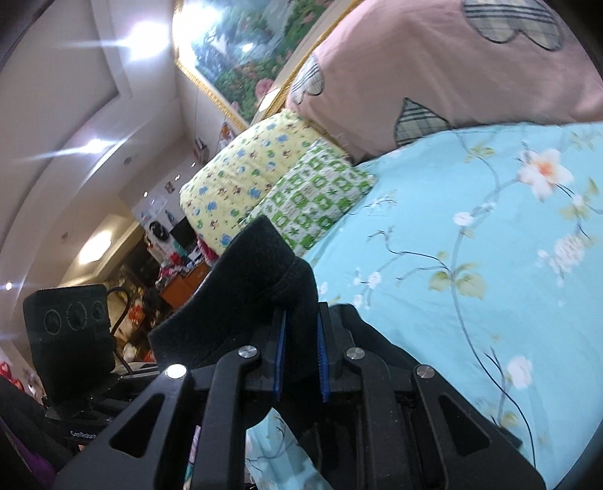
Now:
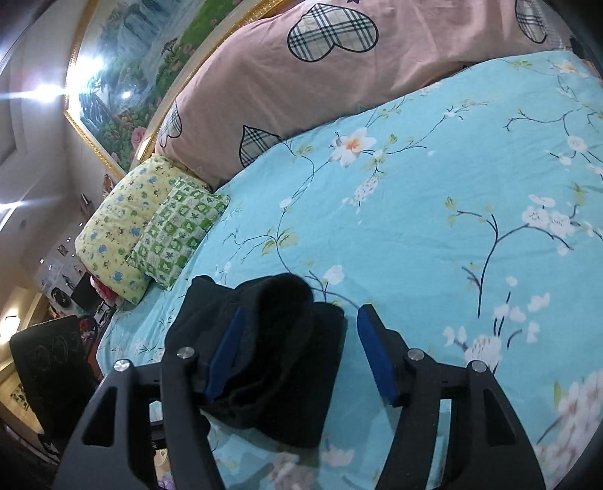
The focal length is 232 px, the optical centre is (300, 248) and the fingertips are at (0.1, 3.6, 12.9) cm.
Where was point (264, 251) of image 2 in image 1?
[433, 284]
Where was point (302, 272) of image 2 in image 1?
[483, 346]
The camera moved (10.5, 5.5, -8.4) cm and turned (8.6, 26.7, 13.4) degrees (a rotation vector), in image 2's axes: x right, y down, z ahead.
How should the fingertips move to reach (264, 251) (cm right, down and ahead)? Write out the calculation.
Match in image 1: (433, 284)
Lens distortion: too large to triangulate
Depth by eye ≈ 37.8 cm
Right of the camera = (x - centre x) × depth / focal length = (264 - 300) × 37.8 / 232 = -5.9 cm
Down from the camera = (y - centre y) × depth / focal length = (251 - 248) × 37.8 / 232 = 0.5 cm
From the fingertips = (right, down, depth) - fingertips = (-5.9, 0.5, 37.8) - (0.1, 3.6, 12.9) = (-6.0, -3.1, 24.9) cm
Between the fingers? no
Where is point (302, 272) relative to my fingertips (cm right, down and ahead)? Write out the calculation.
Match in image 1: (483, 346)
Lens distortion: too large to triangulate
Depth by eye ≈ 28.3 cm
Right of the camera = (x - centre x) × depth / focal length = (302 - 300) × 28.3 / 232 = 0.2 cm
Down from the camera = (y - centre y) × depth / focal length = (272 - 248) × 28.3 / 232 = 2.9 cm
From the fingertips = (right, down, depth) - fingertips = (0.2, 2.9, 28.3) - (0.1, 3.6, 12.9) = (0.1, -0.7, 15.4) cm
Between the fingers? no
